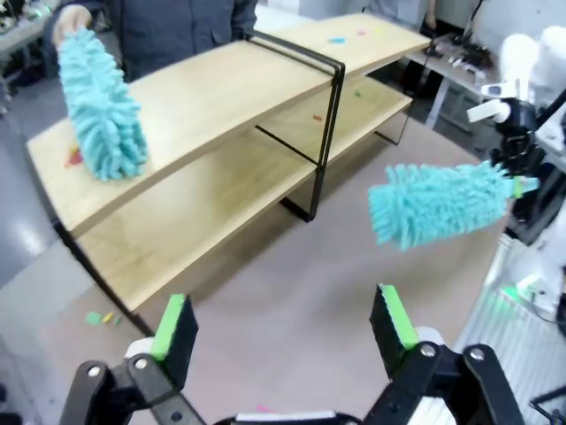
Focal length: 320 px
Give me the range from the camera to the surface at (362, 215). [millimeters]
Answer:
Somewhere near 720 mm.
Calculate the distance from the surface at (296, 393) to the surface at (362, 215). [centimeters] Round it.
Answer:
Looks like 41 cm.
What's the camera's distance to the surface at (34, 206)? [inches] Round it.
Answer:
Maybe 63 in.
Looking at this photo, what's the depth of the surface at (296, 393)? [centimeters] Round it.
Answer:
Looks like 47 cm.
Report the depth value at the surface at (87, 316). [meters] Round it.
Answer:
That's 0.52 m.
